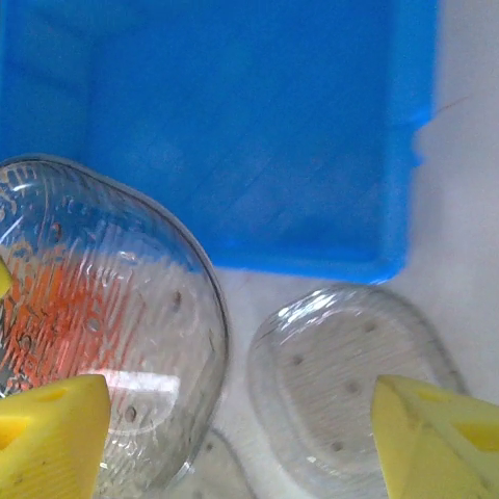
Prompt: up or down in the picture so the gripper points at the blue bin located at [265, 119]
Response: up

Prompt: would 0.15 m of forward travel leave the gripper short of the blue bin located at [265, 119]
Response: yes

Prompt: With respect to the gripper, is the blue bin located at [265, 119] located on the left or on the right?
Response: right

